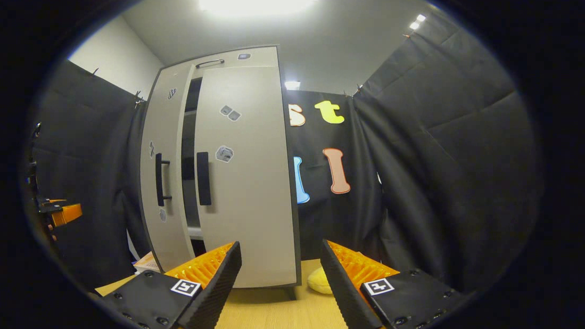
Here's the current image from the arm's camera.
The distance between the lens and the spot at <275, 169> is 18.0 inches.
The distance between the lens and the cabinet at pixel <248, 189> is 17.2 inches.
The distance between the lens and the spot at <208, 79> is 18.9 inches.
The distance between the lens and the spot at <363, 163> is 43.8 inches.
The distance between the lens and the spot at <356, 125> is 48.9 inches.
